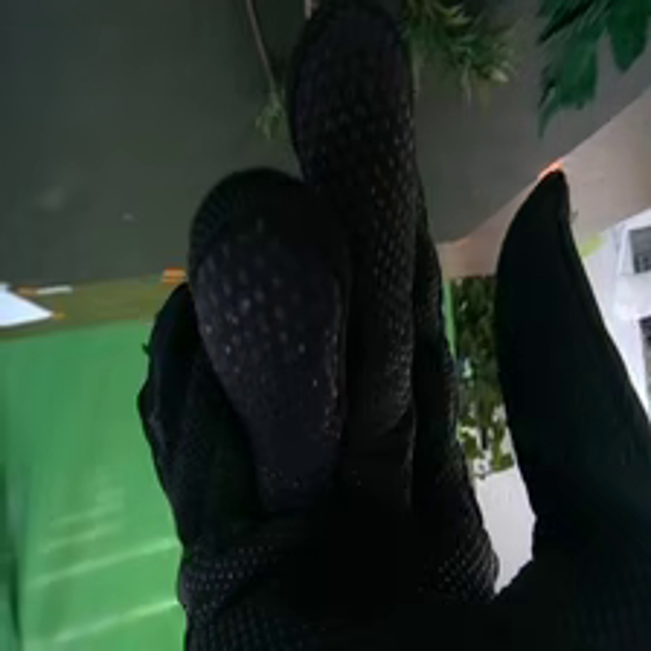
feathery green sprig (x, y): (469,42)
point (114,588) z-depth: 110 cm
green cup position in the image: green cup not visible
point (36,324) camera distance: 33 cm
